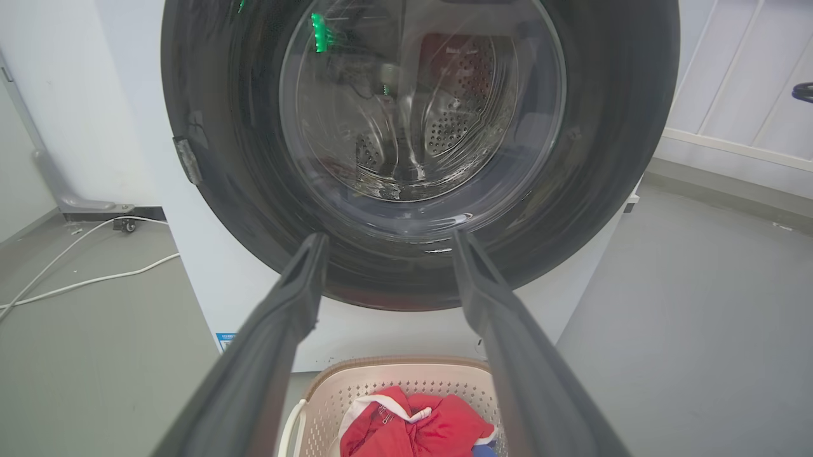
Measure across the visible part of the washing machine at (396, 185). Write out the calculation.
True size: about 53.5 cm
Opposite edges: (157, 185), (635, 185)
Size in the image = 635 - 157 = 478 px
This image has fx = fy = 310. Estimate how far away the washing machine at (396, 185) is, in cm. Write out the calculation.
Depth = focal length * true size / size in the image = 310 * 53.5 / 478 = 34.7 cm
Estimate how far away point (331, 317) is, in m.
0.481
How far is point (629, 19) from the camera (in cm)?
26.1
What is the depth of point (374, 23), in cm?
31.3
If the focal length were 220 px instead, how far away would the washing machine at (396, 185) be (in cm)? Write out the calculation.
Depth = focal length * true size / size in the image = 220 * 53.5 / 478 = 24.6 cm
